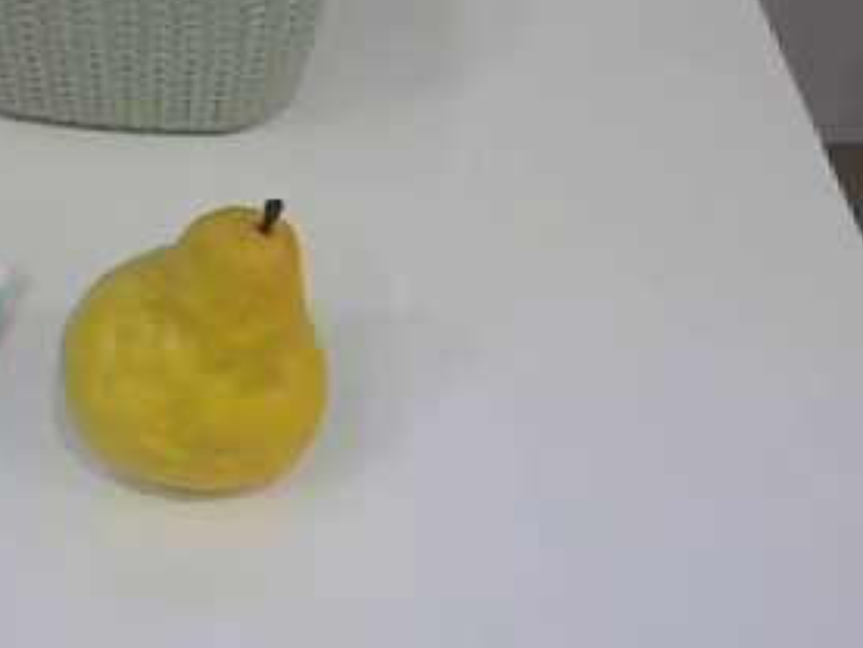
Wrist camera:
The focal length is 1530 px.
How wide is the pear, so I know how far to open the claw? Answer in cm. 7 cm
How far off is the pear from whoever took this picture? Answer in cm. 40 cm
